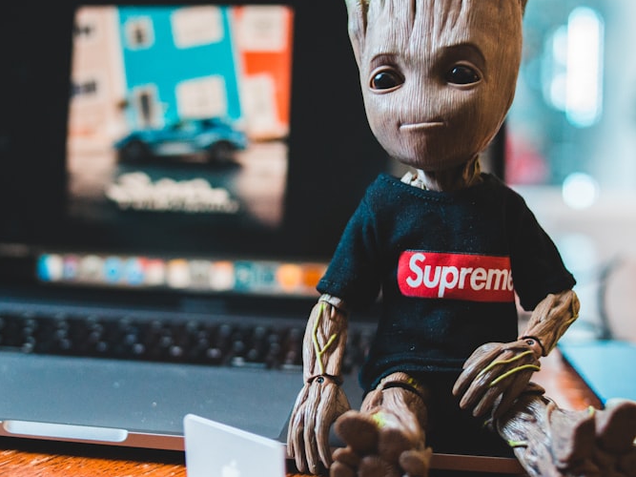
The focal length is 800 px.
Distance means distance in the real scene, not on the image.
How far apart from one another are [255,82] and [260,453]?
0.48 meters

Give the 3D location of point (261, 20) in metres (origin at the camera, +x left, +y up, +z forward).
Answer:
(0.05, 0.21, 0.75)

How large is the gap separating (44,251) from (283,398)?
373 millimetres

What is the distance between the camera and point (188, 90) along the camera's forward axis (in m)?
0.76

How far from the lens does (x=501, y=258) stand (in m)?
0.42

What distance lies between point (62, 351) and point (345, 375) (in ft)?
0.67

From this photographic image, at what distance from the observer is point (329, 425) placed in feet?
1.27

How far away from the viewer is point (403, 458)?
347 mm

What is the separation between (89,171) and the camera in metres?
0.76

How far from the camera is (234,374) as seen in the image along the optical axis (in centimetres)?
54

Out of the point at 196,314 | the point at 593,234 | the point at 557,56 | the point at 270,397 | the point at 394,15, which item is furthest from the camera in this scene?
the point at 557,56

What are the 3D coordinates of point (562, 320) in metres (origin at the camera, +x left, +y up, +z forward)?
(-0.12, -0.04, 0.42)

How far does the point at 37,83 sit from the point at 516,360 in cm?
56

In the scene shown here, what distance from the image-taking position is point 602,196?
2.50m

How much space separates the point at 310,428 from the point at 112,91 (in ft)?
1.59

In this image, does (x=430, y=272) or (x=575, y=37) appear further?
(x=575, y=37)

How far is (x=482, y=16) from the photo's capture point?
395 mm

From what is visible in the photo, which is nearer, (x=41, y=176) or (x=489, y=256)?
(x=489, y=256)

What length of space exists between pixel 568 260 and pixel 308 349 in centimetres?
97

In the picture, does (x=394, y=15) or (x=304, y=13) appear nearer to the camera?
(x=394, y=15)

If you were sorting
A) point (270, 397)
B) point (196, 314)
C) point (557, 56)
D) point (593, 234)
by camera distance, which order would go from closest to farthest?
point (270, 397) → point (196, 314) → point (593, 234) → point (557, 56)

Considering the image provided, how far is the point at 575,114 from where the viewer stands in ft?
9.43

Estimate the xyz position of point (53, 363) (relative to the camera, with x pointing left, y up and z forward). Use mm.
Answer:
(183, -87, 543)
